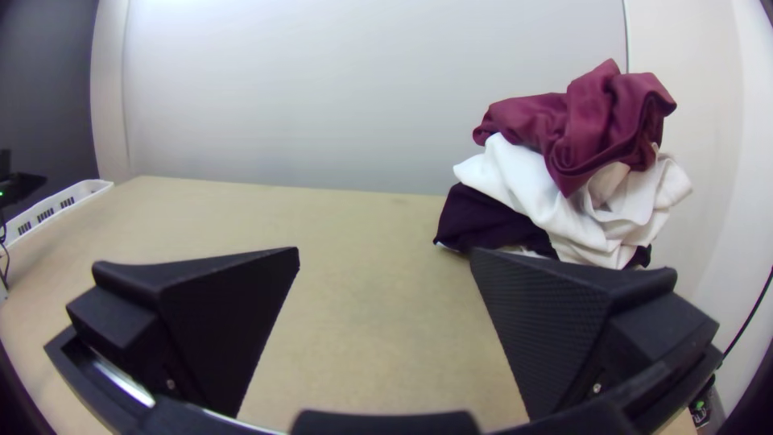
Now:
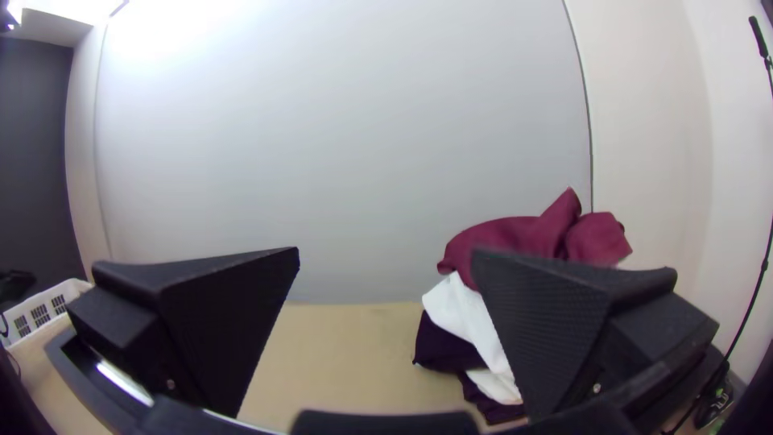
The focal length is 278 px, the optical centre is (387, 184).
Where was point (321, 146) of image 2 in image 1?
[362, 37]
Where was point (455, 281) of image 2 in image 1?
[493, 140]
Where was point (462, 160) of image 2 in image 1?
[500, 69]
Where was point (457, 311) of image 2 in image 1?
[494, 172]
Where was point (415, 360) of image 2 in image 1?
[437, 239]
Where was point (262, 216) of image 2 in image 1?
[291, 103]
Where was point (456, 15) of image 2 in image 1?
out of view
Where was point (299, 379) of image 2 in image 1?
[305, 250]
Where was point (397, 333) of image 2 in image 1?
[417, 220]
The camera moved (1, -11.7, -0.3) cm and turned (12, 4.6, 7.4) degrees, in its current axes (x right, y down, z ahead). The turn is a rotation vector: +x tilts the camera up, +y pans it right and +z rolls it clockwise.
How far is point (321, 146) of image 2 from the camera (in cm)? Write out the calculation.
In image 1: (362, 37)
Lens distortion: too large to triangulate
Depth by eye ≈ 64.9 cm
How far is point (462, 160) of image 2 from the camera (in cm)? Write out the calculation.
In image 1: (500, 69)
Lens distortion: too large to triangulate
Depth by eye ≈ 63.7 cm
